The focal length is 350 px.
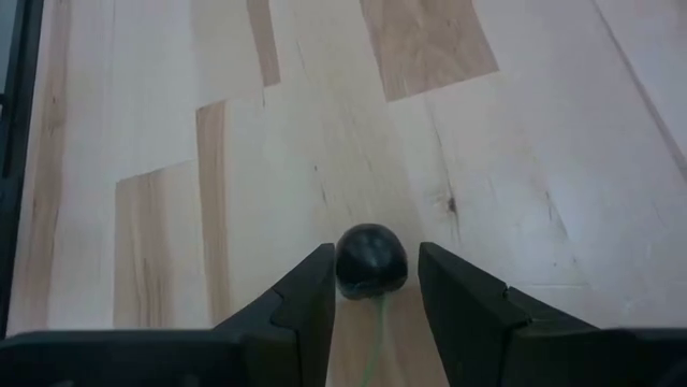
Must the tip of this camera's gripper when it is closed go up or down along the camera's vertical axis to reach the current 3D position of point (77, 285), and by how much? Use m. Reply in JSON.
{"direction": "down", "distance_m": 0.020}

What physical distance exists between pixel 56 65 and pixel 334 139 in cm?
17.4

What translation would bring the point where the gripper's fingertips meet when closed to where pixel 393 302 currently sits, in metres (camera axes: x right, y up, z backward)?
(0.007, -0.019, -0.014)

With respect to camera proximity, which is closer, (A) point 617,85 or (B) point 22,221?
(A) point 617,85

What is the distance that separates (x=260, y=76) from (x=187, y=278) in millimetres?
95

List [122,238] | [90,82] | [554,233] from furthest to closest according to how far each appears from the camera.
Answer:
1. [90,82]
2. [122,238]
3. [554,233]

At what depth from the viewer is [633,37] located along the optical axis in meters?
0.132

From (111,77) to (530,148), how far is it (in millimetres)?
206

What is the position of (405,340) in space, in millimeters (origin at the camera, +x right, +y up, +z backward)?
(21, -49, -119)

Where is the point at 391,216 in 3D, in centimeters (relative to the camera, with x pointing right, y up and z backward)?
(1.7, -0.8, -13.2)

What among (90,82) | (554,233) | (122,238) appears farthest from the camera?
(90,82)

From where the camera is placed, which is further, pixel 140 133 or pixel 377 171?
pixel 140 133

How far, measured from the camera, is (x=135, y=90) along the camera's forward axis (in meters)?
0.177

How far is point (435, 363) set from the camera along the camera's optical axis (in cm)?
11.5

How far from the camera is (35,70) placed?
0.649 ft

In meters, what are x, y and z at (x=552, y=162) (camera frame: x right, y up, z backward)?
(0.075, 0.012, -0.125)

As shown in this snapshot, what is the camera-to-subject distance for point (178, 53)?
17.9cm

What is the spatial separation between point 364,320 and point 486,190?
64 millimetres

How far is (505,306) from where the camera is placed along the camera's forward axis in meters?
0.065

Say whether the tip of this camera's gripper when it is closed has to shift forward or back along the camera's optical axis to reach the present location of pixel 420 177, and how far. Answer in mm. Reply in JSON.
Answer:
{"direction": "forward", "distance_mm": 25}

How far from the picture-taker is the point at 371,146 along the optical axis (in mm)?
142

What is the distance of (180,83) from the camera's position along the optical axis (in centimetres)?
17.3

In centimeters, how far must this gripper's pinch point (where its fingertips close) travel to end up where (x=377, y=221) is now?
2.5

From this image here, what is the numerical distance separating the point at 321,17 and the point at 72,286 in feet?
0.544

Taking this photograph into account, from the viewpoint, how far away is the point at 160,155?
16.2cm

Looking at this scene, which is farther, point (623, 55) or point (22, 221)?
point (22, 221)
